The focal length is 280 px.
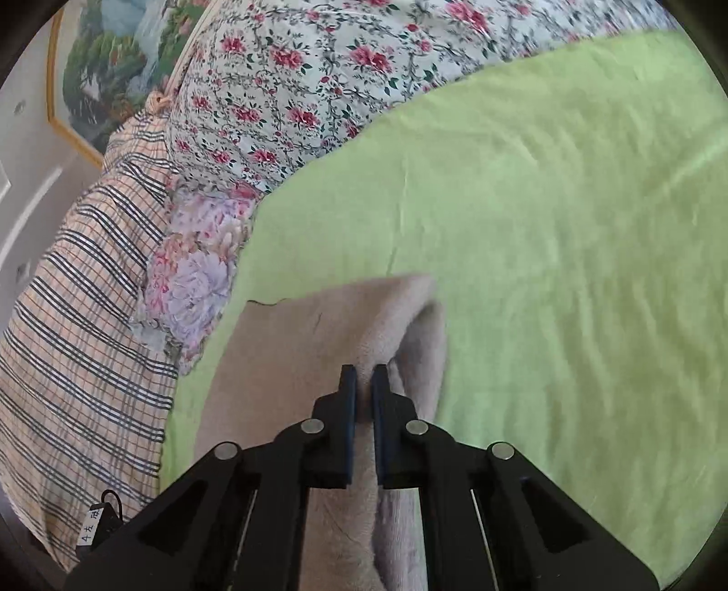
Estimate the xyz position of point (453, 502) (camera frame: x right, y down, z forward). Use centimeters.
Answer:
(2.1, 4.6, 5.0)

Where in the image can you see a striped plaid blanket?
(77,318)

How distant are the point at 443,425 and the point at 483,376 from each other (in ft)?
0.128

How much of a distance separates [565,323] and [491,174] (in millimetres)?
147

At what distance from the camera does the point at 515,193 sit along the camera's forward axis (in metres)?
0.191

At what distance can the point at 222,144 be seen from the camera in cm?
44.6

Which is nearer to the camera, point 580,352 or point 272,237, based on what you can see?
point 580,352

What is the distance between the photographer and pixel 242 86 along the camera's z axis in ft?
1.045

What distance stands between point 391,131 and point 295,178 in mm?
211

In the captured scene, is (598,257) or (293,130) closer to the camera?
(598,257)

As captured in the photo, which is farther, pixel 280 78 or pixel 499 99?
pixel 280 78

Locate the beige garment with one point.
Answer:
(391,318)

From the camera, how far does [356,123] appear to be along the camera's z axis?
0.368 meters

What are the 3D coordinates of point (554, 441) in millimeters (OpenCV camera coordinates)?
(101, 74, 107)

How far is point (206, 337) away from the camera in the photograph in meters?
0.511

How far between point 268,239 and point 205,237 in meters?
0.191

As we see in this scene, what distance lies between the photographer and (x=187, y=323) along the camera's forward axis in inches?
20.09

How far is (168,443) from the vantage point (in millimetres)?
404

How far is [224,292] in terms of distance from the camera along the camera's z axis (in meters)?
0.549
